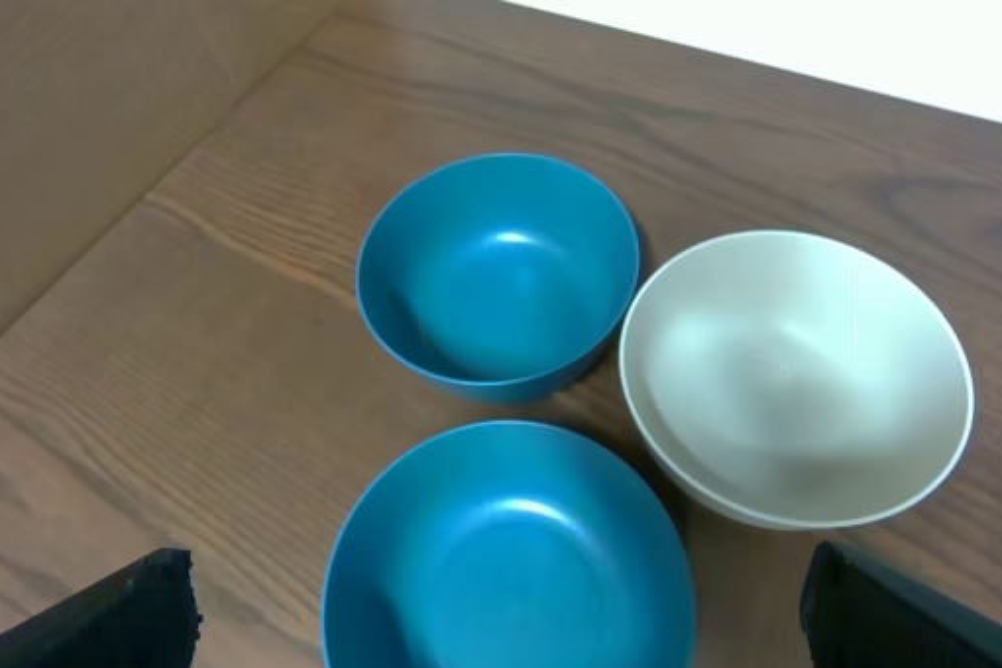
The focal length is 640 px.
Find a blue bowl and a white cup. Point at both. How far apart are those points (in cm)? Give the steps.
Blue bowl: pixel (509, 600), depth ≈ 33.9 cm
White cup: pixel (798, 384), depth ≈ 38.3 cm
Offset in the image plane ≈ 20.9 cm
Depth offset = 38.3 - 33.9 = 4.4 cm
Distance = √(offset in the image plane² + depth offset²) = √(20.9² + 4.4²) = 21.4 cm
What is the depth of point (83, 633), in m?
0.070
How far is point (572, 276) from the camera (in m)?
0.439
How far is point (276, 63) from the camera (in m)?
0.604
